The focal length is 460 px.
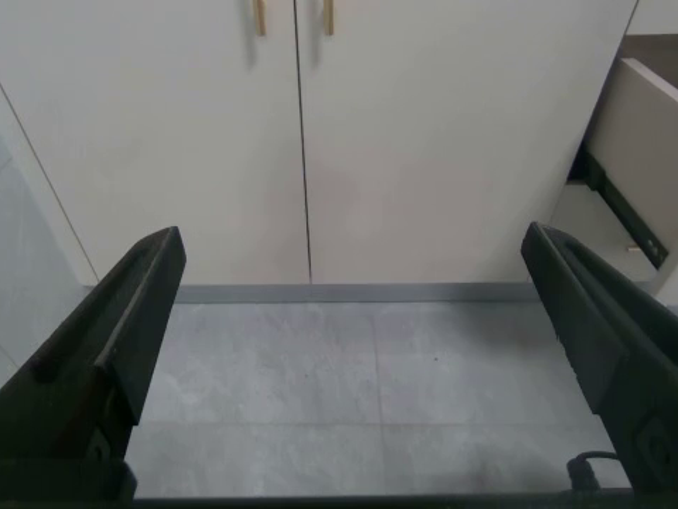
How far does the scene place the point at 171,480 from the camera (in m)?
0.705

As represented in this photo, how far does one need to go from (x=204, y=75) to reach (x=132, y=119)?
5.05 inches

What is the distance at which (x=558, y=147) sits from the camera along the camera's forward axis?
700mm

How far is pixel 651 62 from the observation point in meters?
0.676

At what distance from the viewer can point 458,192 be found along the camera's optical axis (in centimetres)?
75.1

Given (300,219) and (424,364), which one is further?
(424,364)

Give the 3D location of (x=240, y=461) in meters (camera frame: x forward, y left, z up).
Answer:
(0.733, 0.159, -0.337)

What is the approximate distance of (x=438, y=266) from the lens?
86.6cm

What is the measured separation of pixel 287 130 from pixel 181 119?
0.494 feet

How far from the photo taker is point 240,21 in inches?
22.12

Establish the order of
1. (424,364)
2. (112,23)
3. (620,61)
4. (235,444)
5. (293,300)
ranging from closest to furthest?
(112,23), (620,61), (235,444), (424,364), (293,300)

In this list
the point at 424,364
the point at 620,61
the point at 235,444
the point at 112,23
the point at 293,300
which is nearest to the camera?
the point at 112,23

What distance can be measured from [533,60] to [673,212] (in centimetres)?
25.5

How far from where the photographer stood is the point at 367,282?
0.887m

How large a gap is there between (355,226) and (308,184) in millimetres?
117

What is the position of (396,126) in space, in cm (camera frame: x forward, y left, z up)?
(66.7, -8.2, 18.4)

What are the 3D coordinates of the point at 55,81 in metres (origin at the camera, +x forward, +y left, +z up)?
(0.598, 0.378, 0.231)

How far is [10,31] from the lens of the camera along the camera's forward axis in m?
0.555

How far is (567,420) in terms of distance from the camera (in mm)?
793

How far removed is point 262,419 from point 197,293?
1.045 ft

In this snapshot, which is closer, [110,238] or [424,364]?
[110,238]

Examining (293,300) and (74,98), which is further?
(293,300)

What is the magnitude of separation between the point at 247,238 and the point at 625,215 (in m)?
0.572
